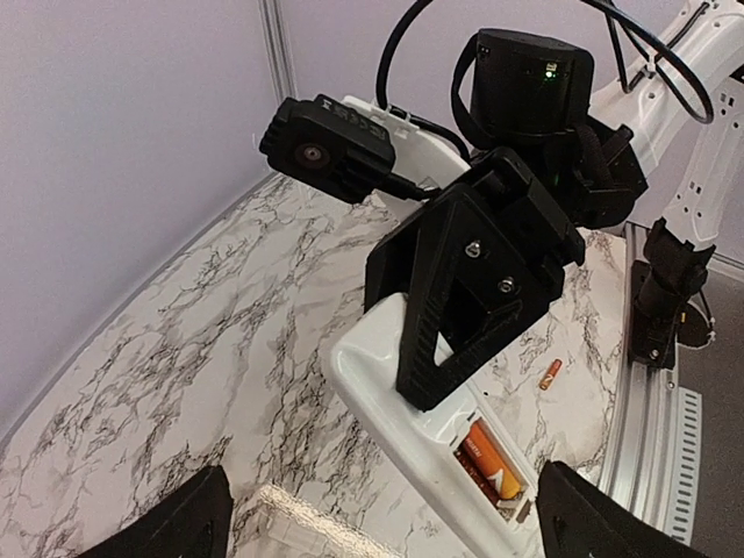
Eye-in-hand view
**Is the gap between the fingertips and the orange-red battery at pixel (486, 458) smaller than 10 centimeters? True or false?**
true

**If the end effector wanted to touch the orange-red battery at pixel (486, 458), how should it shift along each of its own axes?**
right by 4.2 centimeters, then down by 3.7 centimeters, then forward by 4.2 centimeters

